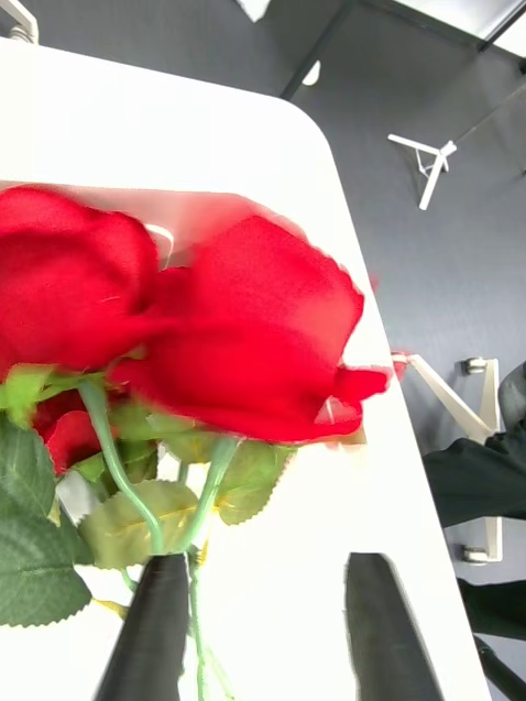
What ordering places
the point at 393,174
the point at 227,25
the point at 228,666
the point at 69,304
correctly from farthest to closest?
the point at 393,174
the point at 227,25
the point at 228,666
the point at 69,304

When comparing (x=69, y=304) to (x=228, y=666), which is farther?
(x=228, y=666)

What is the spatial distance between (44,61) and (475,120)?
2336mm

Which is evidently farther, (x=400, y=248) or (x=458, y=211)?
(x=458, y=211)

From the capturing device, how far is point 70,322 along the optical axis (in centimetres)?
12.3

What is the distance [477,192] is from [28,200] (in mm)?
2172

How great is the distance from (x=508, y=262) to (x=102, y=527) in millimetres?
2145

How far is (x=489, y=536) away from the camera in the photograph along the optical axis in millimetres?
1365

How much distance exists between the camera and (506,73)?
2.384 meters

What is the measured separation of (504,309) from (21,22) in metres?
1.858

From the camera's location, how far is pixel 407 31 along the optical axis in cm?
200.6

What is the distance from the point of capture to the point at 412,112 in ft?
6.032

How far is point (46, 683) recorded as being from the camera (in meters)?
0.194

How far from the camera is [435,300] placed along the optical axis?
1601 millimetres

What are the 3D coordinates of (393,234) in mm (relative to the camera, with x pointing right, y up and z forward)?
(474, 421, 1580)

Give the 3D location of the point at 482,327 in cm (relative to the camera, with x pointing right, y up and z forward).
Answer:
(85.7, 9.1, 169.3)

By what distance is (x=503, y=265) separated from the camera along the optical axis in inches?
73.83

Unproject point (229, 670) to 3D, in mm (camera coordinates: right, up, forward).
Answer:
(-18, -175, 232)

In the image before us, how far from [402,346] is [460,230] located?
2.209ft

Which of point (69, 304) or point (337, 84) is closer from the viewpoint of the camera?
point (69, 304)

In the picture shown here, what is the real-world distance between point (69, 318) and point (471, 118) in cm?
247.5

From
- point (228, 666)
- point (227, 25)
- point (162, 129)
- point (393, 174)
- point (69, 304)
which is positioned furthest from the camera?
point (393, 174)

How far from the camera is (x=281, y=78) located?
4.912 feet
